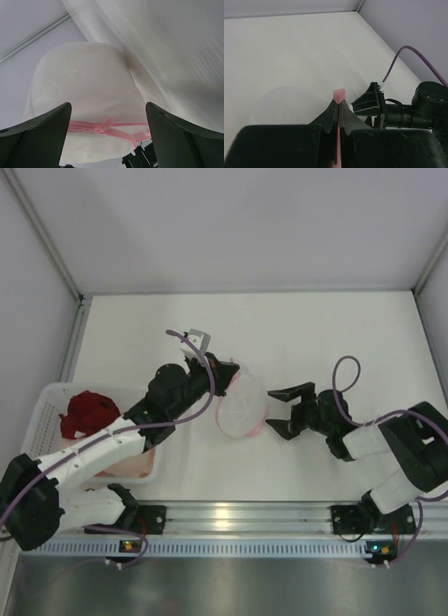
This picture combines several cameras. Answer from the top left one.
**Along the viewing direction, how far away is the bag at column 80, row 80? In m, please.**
0.170 metres.

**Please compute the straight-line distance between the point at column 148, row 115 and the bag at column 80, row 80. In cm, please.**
9.0 centimetres.

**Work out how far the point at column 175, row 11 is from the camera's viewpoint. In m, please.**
0.071 metres.

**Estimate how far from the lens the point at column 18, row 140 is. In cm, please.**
6.2 centimetres.

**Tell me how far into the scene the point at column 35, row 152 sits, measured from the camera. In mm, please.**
77 millimetres.

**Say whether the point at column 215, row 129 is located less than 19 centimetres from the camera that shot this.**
Yes.

